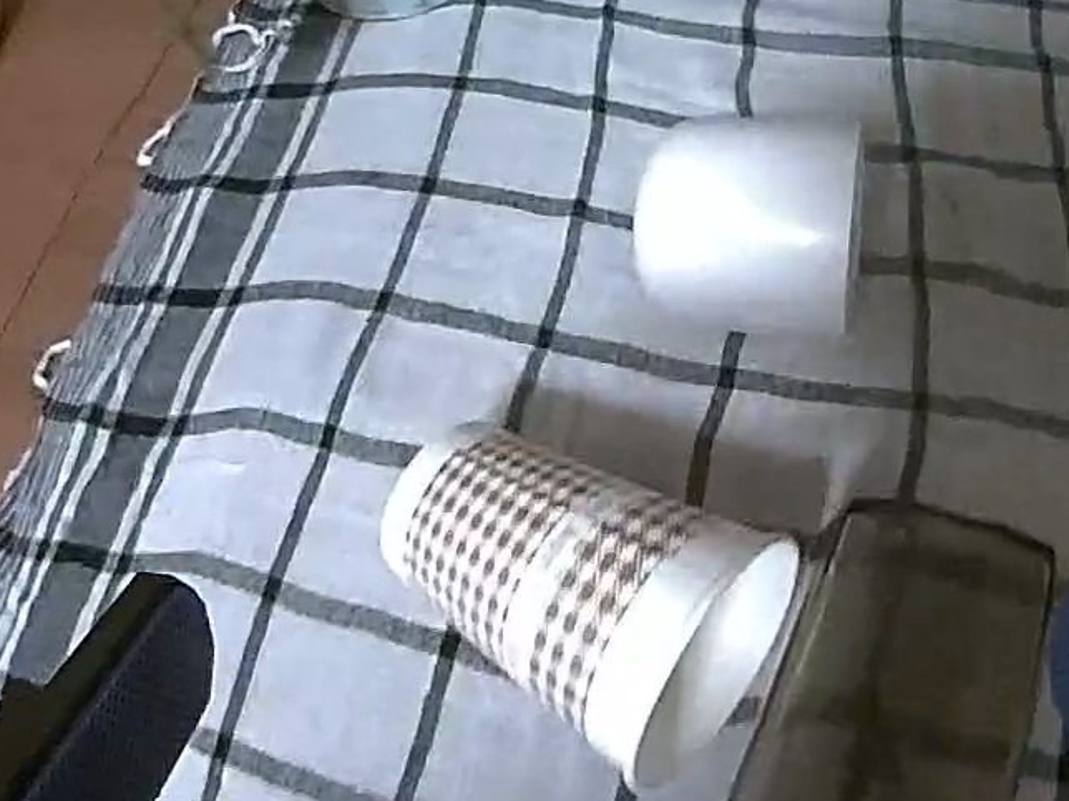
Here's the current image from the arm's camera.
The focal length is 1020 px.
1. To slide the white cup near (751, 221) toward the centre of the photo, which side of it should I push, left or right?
Right
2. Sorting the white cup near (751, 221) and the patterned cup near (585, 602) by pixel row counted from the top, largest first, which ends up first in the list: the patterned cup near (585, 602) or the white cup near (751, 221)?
The patterned cup
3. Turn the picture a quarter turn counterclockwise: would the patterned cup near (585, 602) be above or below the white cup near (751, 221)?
Below
